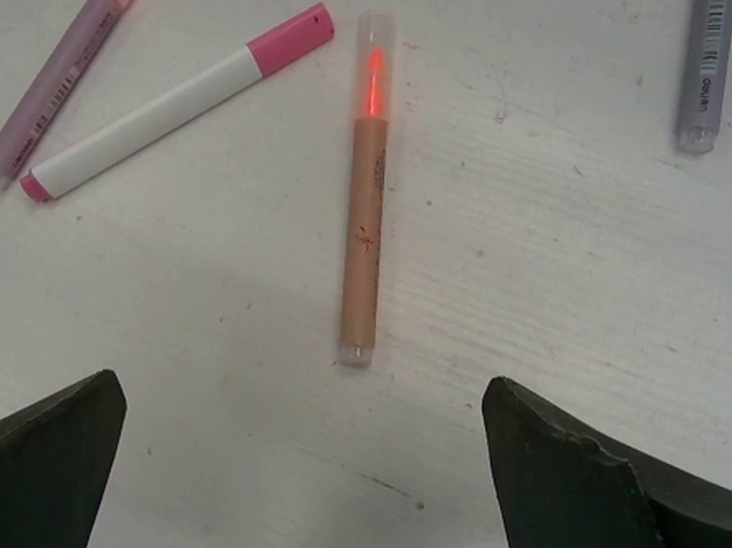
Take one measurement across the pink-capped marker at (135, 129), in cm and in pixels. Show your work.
True size: about 12.2 cm
Edge pixels: (27, 192), (330, 18)
Size in pixels = sqrt((330 - 27)^2 + (192 - 18)^2) = 349 px
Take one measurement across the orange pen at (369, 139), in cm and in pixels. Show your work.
True size: about 12.0 cm
Edge pixels: (356, 366), (377, 13)
Size in pixels = sqrt((377 - 356)^2 + (366 - 13)^2) = 354 px
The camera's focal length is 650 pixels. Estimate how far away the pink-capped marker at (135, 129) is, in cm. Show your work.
Depth = focal length * true size / size in pixels = 650 * 12.2 / 349 = 22.7 cm
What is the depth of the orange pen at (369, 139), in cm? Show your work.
Depth = focal length * true size / size in pixels = 650 * 12.0 / 354 = 22.0 cm
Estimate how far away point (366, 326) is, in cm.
20.6
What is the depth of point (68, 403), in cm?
12.3
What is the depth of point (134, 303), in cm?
22.3
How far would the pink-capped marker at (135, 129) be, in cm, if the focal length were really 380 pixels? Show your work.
Depth = focal length * true size / size in pixels = 380 * 12.2 / 349 = 13.3 cm
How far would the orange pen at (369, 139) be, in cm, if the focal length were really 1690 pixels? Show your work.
Depth = focal length * true size / size in pixels = 1690 * 12.0 / 354 = 57.3 cm
